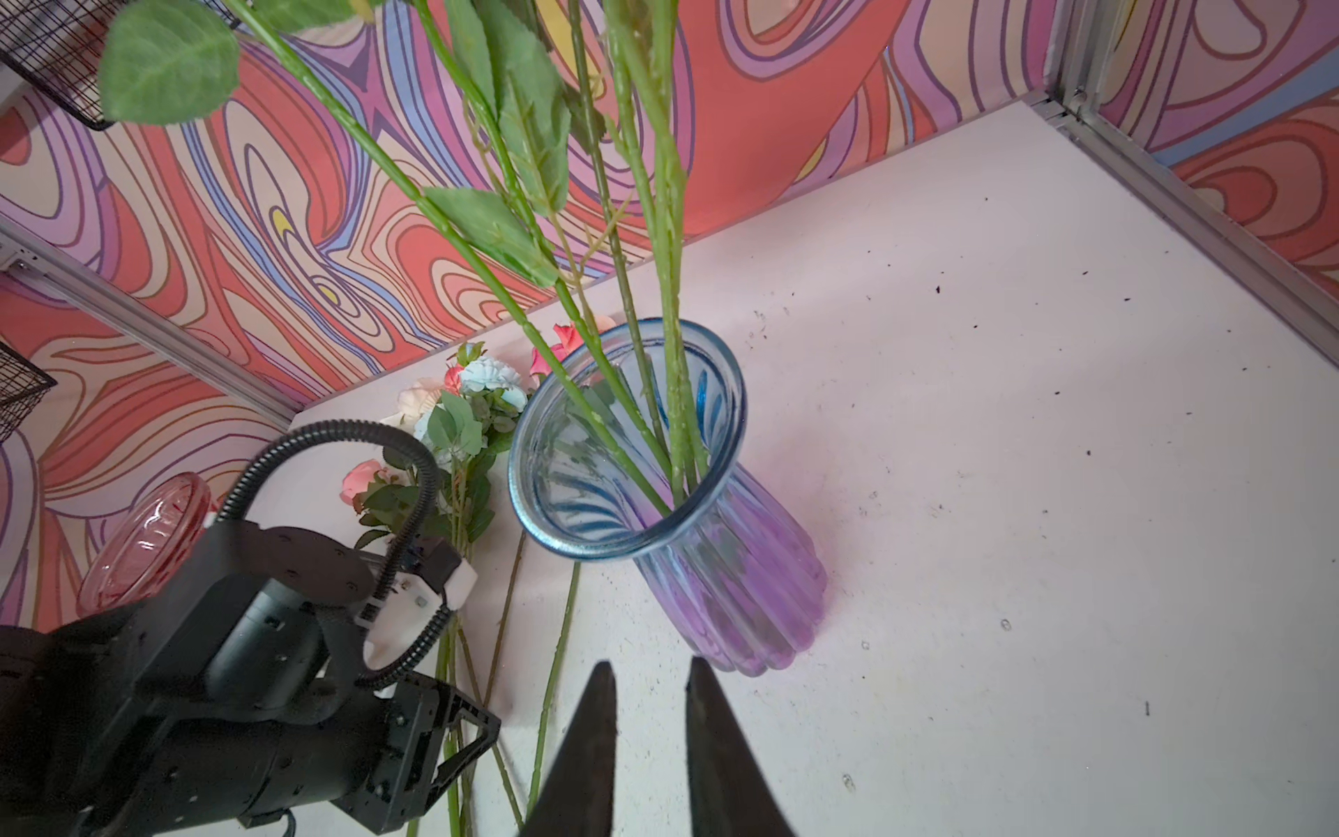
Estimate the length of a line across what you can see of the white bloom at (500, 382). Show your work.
Actual size: about 6.5 cm
Endpoints: (462, 370), (522, 389)
Size in pixels = sqrt((522 - 462)^2 + (389 - 370)^2) = 63 px
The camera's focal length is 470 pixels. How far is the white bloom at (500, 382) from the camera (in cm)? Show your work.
Depth = focal length * actual size / size in pixels = 470 * 6.5 / 63 = 48.5 cm
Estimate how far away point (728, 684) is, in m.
0.32
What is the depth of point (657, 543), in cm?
15.1
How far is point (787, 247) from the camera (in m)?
0.52
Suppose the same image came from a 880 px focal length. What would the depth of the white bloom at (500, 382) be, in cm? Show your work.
Depth = focal length * actual size / size in pixels = 880 * 6.5 / 63 = 90.8 cm
